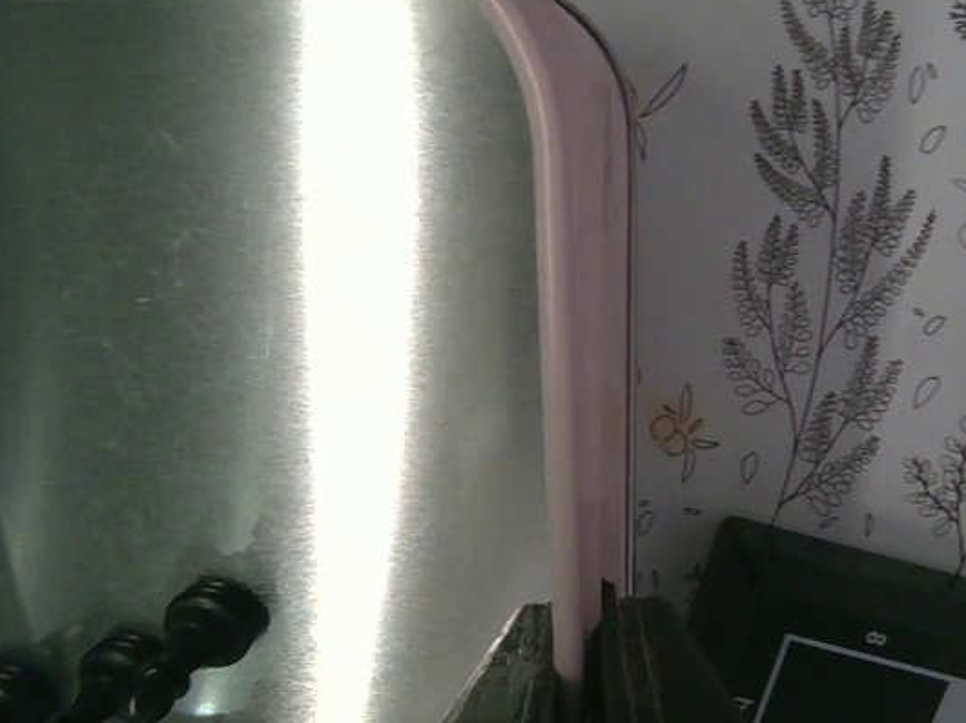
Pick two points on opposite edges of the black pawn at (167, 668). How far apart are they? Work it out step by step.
Physical size ≈ 3.1 cm
Edge pixels: (121, 715), (248, 588)
Size in the image = √((248 - 121)² + (715 - 588)²) = 180 px
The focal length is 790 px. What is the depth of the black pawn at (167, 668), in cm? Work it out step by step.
Distance = focal length · physical size / size in the image = 790 · 3.1 / 180 = 13.6 cm
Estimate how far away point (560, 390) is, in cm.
7.9
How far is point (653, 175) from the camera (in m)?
0.144
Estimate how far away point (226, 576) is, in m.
0.139
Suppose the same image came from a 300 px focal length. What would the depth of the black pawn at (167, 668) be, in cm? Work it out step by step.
Distance = focal length · physical size / size in the image = 300 · 3.1 / 180 = 5.2 cm
